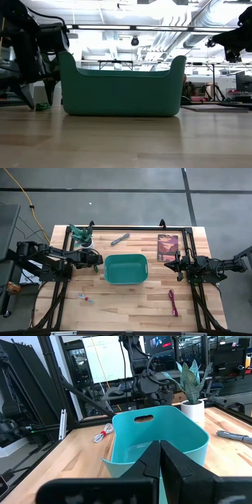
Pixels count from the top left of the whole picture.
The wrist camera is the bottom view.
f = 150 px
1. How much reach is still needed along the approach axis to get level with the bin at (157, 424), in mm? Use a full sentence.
Looking down the gripper's axis, the fingertips are behind the bin at (157, 424) by 339 millimeters.
